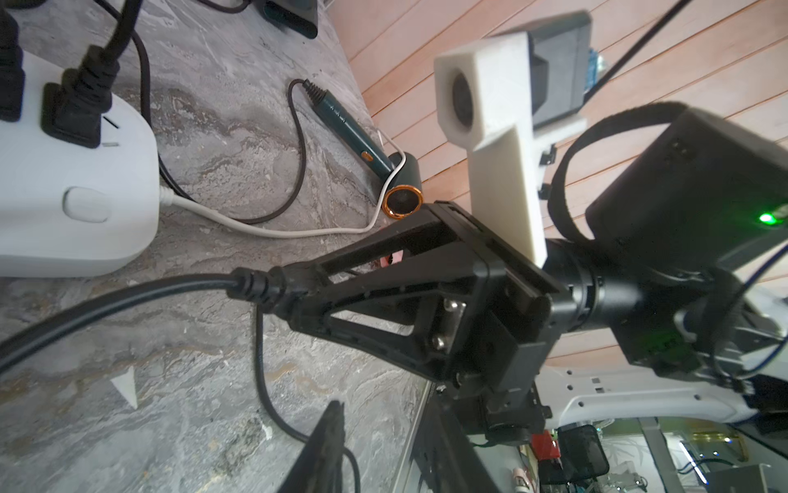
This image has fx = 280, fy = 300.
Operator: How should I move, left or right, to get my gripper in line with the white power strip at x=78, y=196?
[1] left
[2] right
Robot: 1
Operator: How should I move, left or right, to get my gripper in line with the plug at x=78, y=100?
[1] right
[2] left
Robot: 2
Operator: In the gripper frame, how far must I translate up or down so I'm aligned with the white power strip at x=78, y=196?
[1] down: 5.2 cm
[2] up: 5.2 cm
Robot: 2
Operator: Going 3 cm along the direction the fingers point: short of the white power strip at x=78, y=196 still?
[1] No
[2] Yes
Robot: 2
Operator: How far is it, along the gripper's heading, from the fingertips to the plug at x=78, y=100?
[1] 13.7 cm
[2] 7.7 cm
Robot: 2
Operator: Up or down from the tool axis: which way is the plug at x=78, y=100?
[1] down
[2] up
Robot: 2
